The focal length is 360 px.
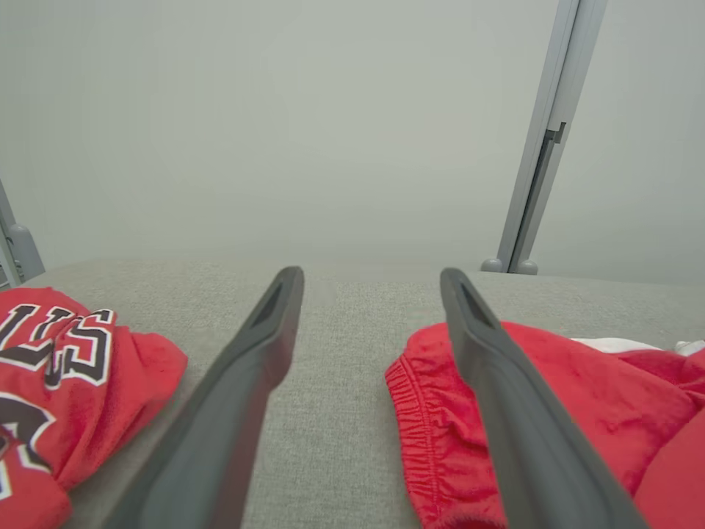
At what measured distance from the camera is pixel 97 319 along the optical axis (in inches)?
8.82

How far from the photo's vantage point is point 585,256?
0.67 meters

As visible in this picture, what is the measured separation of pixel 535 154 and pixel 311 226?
0.43 m

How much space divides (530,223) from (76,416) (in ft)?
2.25

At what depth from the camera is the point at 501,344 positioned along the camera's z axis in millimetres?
76

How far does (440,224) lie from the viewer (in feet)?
2.19

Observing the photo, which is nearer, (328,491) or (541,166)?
(328,491)

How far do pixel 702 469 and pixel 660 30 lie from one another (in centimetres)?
63.4

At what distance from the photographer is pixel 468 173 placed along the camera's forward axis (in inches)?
24.28

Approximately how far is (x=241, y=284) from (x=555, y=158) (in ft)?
1.81

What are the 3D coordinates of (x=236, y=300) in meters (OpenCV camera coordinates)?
(-0.106, 0.033, 0.340)

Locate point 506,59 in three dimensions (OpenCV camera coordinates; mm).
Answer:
(238, -319, 525)

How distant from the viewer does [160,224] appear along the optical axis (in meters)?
0.73

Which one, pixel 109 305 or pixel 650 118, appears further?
pixel 650 118

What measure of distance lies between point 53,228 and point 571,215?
102.5 centimetres

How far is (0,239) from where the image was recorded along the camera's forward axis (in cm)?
83.0

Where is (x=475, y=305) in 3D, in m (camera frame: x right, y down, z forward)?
(0.031, 0.010, 0.089)

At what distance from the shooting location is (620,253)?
65.7cm

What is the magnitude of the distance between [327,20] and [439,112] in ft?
0.72

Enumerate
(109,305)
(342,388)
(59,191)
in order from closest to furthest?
(342,388) → (109,305) → (59,191)

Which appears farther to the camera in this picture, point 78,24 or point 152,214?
point 152,214

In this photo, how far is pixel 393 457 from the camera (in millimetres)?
202

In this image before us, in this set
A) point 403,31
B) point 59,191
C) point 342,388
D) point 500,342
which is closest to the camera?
point 500,342
